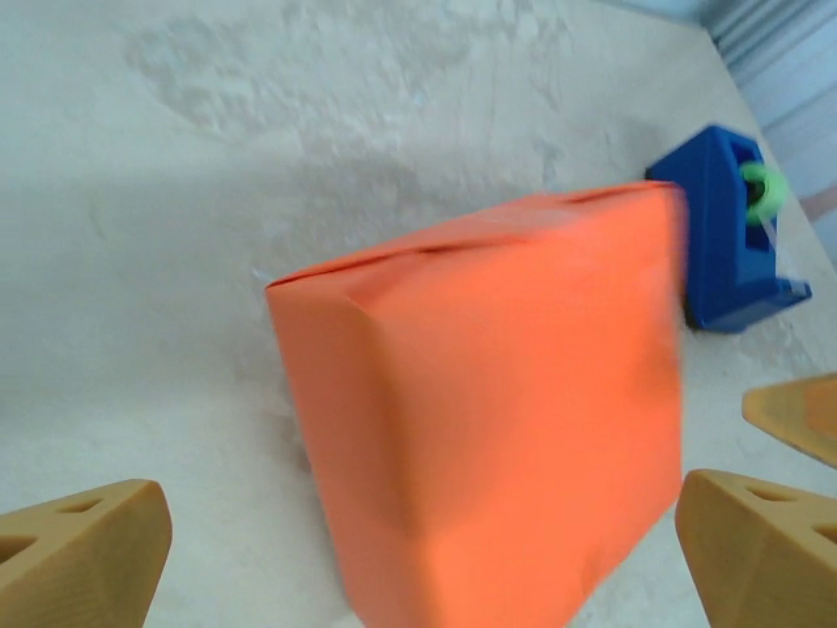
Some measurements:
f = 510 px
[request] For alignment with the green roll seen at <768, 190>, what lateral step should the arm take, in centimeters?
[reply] right by 26.1 cm
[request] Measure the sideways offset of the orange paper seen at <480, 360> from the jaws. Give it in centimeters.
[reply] right by 1.8 cm
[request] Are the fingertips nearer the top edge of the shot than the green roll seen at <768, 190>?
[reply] no
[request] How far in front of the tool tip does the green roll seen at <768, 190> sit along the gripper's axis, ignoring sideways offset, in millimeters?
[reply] 308 mm
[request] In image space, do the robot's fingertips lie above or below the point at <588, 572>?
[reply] above
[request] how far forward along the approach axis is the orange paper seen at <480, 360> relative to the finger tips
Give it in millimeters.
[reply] 54 mm
